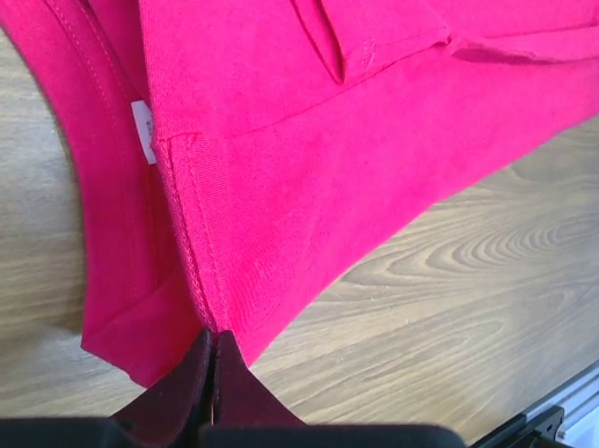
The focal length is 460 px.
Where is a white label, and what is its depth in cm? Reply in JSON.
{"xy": [144, 131], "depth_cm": 17.8}
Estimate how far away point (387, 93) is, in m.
0.265
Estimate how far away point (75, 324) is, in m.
0.181
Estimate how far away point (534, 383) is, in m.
0.496
